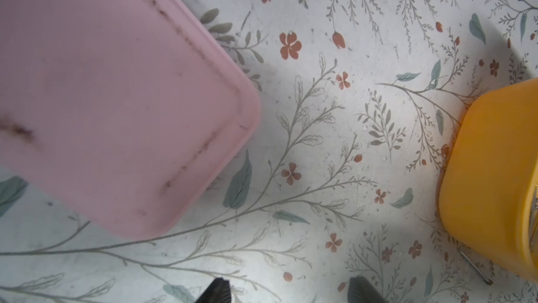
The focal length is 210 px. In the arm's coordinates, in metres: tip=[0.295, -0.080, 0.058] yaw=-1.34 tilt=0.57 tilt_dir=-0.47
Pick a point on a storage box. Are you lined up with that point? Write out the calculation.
Storage box: at (501, 180)
Going straight down, the gripper lands at: (261, 249)
Error right in the picture ~ 0.166 m
Error up in the picture ~ 0.040 m
Picture right, in the arm's axes = (cos(yaw), sin(yaw)) = (cos(-1.34), sin(-1.34)) = (0.229, -0.973)
Picture up, in the arm's axes = (-sin(yaw), cos(yaw)) = (0.973, 0.229)
Move = error right * picture right + error up * picture up = 0.166 * (0.229, -0.973) + 0.040 * (0.973, 0.229) = (0.077, -0.152) m
Target = tip + move = (0.295, -0.080) + (0.077, -0.152) = (0.372, -0.232) m
Distance to move = sqrt(0.077**2 + (-0.152)**2) = 0.170 m
Lined up (within 0.02 m)? 0.170 >= 0.02, so no
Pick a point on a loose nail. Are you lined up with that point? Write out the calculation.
Loose nail: at (475, 268)
Going straight down, the gripper lands at: (261, 249)
Error right in the picture ~ 0.244 m
Error up in the picture ~ -0.059 m
Picture right, in the arm's axes = (cos(yaw), sin(yaw)) = (cos(-1.34), sin(-1.34)) = (0.229, -0.973)
Picture up, in the arm's axes = (-sin(yaw), cos(yaw)) = (0.973, 0.229)
Move = error right * picture right + error up * picture up = 0.244 * (0.229, -0.973) + (-0.059) * (0.973, 0.229) = (-0.002, -0.251) m
Target = tip + move = (0.295, -0.080) + (-0.002, -0.251) = (0.293, -0.331) m
Distance to move = sqrt((-0.002)**2 + (-0.251)**2) = 0.251 m
Lined up (within 0.02 m)? 0.251 >= 0.02, so no
